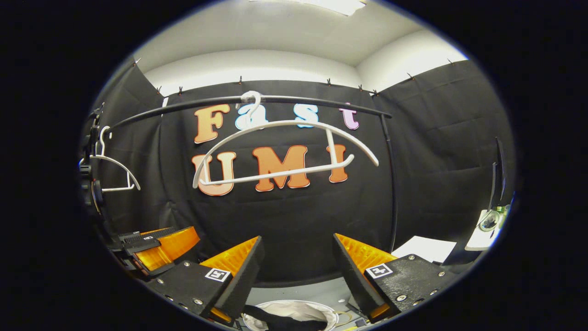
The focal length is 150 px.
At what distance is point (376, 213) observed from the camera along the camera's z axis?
1125 mm

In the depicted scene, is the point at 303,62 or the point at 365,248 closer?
the point at 365,248

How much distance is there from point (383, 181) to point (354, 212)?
44.7 centimetres

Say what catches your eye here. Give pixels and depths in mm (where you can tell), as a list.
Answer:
- white hanger [285, 147]
- white laundry hamper [327, 314]
- black clothes [285, 322]
- black rail [312, 99]: 315 mm

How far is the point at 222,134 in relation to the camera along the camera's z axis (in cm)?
93.1

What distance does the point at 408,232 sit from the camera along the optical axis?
0.928 meters

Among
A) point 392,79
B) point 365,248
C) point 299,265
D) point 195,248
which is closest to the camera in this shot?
point 365,248

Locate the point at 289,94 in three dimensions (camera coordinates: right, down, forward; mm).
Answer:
(-50, -724, 1106)

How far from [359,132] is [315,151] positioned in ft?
1.736

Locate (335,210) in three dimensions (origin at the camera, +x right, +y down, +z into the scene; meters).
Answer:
(0.298, 0.352, 1.027)

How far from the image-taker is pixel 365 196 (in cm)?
110.9

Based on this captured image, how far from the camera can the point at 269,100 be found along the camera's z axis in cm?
28.7

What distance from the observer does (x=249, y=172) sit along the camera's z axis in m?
0.914

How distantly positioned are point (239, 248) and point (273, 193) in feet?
2.731

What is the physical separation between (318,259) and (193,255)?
0.998 metres

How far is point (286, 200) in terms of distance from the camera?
0.951m

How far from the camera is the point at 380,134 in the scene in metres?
1.257

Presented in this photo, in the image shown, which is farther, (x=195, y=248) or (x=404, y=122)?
(x=404, y=122)
